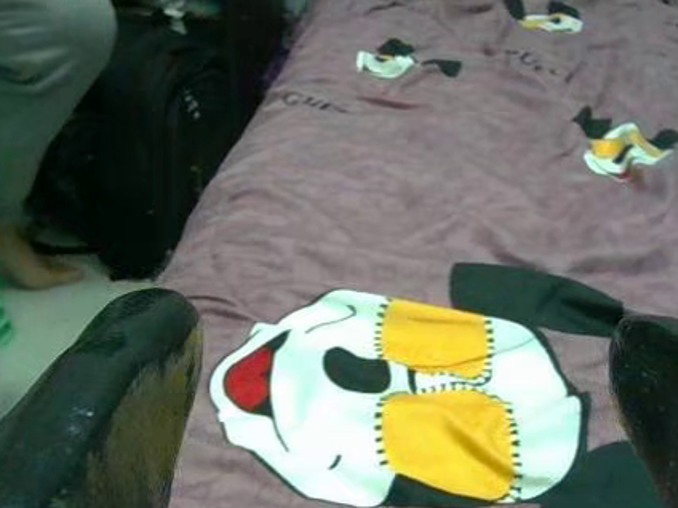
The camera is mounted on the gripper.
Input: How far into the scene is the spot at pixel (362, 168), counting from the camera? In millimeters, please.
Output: 566 millimeters or so.
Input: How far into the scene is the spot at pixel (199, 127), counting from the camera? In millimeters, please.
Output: 1027 millimeters or so.
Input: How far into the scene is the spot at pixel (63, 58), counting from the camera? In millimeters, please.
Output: 821 millimeters or so.
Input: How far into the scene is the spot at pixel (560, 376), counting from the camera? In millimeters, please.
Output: 341 millimeters or so.
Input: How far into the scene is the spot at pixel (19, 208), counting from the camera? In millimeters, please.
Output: 977 millimeters or so.
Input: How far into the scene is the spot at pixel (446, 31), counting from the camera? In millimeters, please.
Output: 906 millimeters or so.
